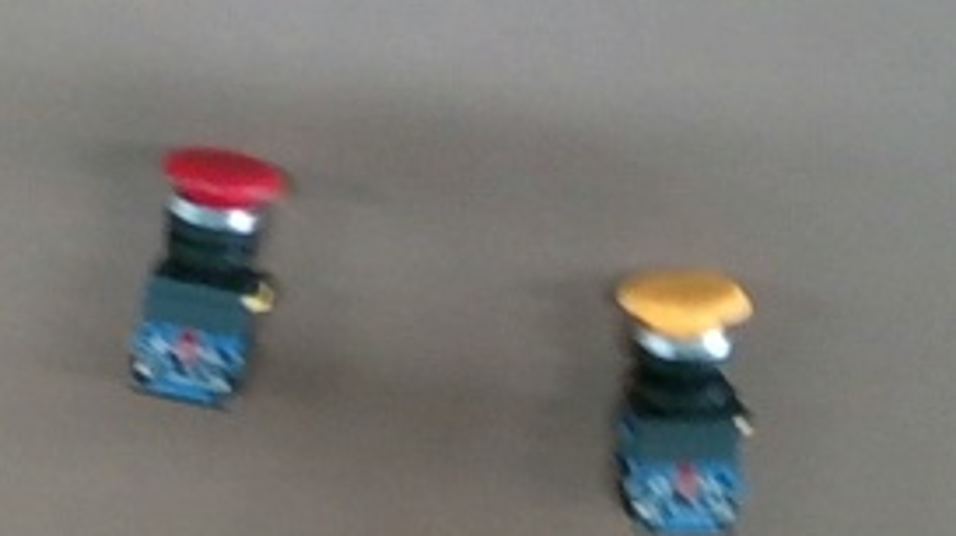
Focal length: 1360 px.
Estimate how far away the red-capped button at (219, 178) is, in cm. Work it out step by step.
Real span ≈ 3.6 cm
Edges: (169, 178), (285, 178)
Span in the image = 285 - 169 = 116 px
Distance = focal length * real span / span in the image = 1360 * 3.6 / 116 = 42.2 cm
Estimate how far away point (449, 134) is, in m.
0.44
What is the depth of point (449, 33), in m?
0.43
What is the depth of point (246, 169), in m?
0.43
